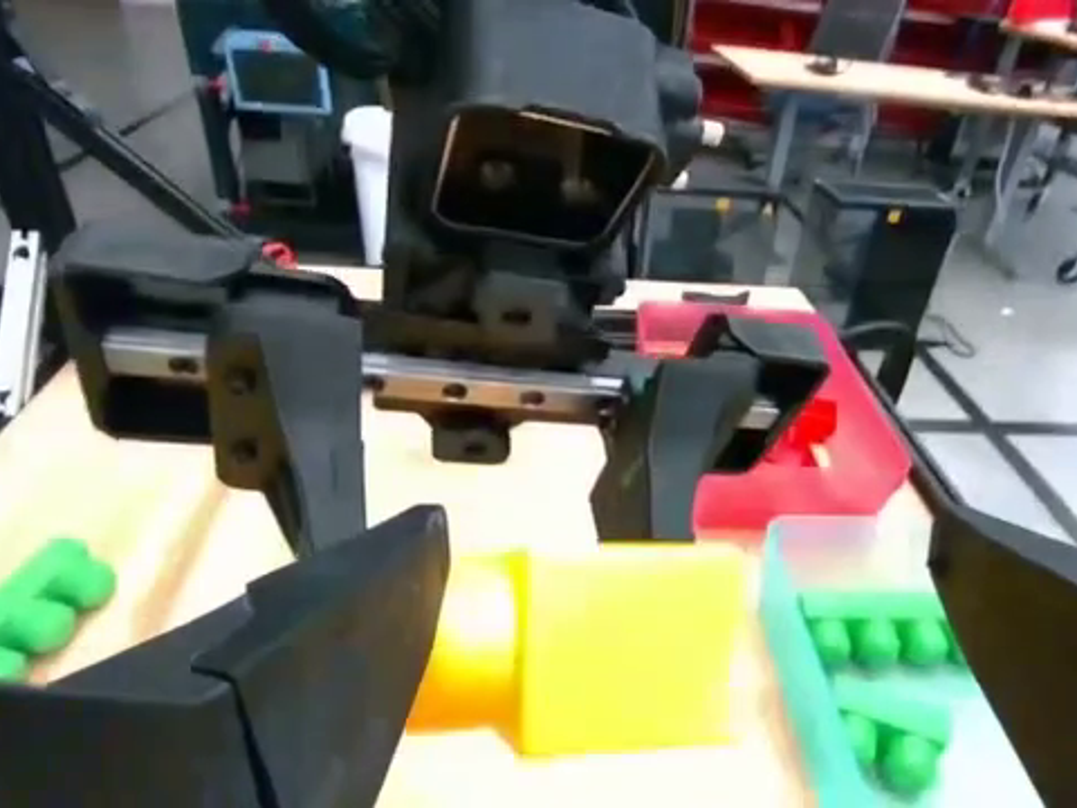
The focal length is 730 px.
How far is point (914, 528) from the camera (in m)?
0.477
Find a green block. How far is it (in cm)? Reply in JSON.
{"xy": [21, 625], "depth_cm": 38.2}
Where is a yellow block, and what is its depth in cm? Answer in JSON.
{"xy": [629, 607], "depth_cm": 11.6}
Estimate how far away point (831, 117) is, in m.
3.902
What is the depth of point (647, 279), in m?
2.434
